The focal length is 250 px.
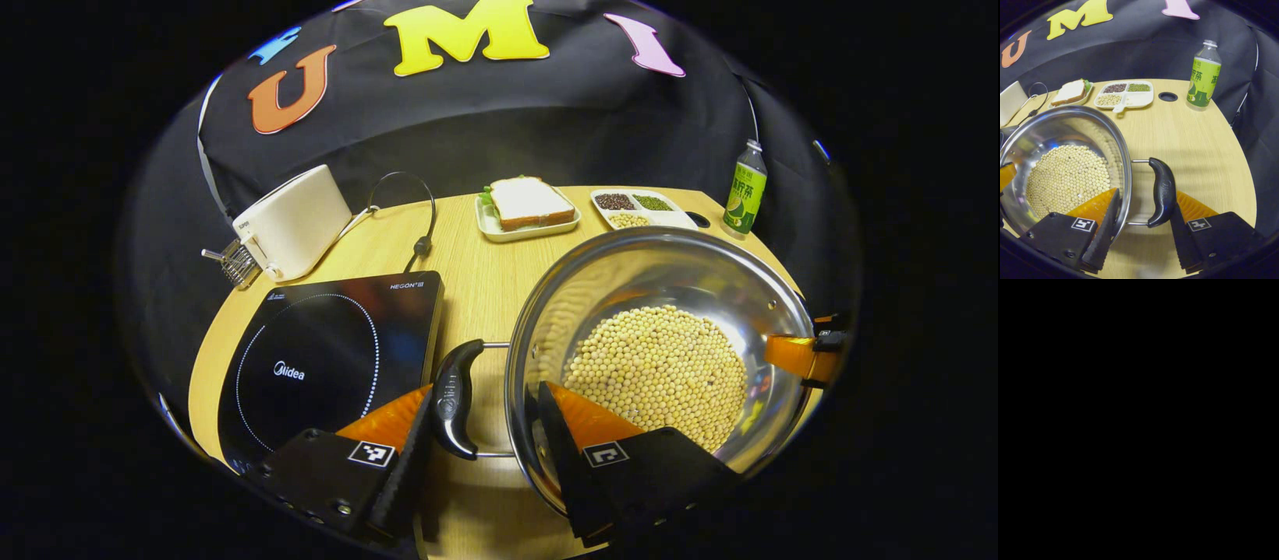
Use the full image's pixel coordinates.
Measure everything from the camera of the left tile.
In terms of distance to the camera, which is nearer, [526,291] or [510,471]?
[510,471]

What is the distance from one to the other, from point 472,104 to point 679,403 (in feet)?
2.043

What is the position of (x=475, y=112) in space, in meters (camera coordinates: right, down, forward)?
(-0.047, -0.413, 0.403)

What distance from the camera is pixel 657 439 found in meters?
0.062

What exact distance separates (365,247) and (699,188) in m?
0.803

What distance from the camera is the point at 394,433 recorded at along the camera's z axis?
0.084m

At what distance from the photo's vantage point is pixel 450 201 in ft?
1.476

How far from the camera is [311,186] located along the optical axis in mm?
316

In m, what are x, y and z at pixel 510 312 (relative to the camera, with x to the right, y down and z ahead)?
(0.013, 0.031, 0.234)

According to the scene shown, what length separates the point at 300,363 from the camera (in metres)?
0.151

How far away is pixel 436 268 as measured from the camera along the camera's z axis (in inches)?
11.77

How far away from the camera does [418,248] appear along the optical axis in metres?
0.308

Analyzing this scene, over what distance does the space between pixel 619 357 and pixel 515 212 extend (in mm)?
227

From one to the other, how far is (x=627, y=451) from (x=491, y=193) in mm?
375

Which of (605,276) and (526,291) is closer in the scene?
(605,276)

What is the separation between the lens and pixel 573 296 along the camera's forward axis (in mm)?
174

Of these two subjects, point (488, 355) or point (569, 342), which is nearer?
point (569, 342)
